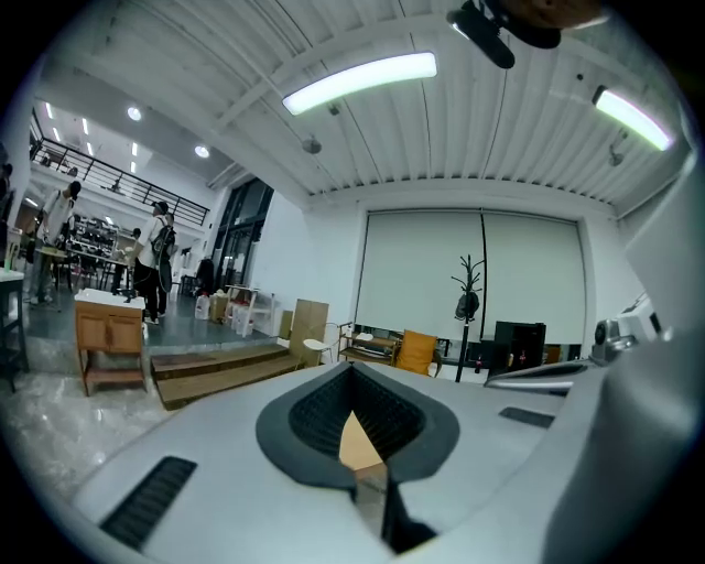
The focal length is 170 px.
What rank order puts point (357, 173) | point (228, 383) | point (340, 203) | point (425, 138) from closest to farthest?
point (228, 383), point (425, 138), point (357, 173), point (340, 203)

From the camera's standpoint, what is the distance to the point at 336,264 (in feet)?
8.330

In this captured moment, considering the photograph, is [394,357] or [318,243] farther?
[318,243]

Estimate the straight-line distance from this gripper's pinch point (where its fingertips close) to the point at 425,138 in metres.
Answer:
2.257

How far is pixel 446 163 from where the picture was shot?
5.536ft

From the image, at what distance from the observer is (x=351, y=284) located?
7.818 ft

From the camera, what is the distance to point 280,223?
10.678ft

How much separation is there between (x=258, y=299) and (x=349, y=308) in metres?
1.939

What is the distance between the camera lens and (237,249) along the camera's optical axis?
14.217 feet

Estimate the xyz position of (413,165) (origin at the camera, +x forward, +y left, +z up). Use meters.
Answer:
(1.878, -0.832, 1.549)

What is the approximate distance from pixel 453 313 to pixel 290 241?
9.725ft

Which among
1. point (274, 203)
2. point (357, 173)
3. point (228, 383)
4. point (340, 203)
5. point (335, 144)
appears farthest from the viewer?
point (274, 203)

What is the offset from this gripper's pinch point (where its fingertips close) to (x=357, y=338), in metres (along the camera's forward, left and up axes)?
(1.785, -0.066, -0.618)

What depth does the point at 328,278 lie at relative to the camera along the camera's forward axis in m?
2.554

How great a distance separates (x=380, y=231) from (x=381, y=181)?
792 mm

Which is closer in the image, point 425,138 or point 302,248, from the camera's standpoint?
point 425,138

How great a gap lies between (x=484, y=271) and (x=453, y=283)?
18.49 inches

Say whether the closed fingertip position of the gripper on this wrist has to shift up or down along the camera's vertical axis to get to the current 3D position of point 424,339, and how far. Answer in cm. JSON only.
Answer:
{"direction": "down", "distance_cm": 63.3}

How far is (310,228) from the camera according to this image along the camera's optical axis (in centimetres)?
288.6

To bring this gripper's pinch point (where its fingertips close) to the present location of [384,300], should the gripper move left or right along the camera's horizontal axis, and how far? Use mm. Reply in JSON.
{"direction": "right", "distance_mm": 481}

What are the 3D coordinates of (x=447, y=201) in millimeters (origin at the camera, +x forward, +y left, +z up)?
(2072, -1396, 1171)

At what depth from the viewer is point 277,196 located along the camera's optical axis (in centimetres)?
351.0

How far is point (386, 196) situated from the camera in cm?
231.7

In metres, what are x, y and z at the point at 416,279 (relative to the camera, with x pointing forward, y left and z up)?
(2.231, -0.918, 0.035)

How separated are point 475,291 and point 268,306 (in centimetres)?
328.2

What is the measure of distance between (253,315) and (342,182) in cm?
264.8

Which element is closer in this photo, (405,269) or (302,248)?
(405,269)
